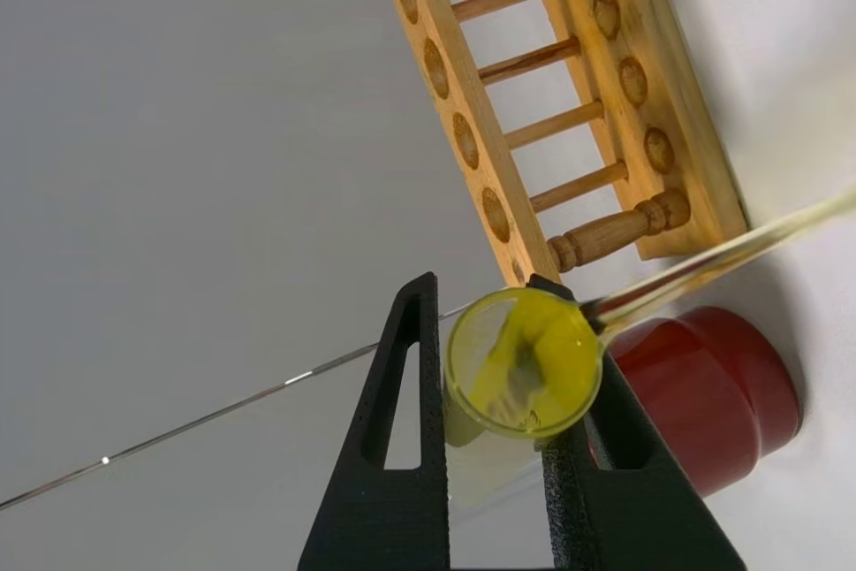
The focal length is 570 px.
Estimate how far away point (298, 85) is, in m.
0.40
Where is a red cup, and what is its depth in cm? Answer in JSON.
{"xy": [700, 365], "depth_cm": 22.9}
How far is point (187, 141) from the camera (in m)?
0.39
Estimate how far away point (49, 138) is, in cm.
37.2
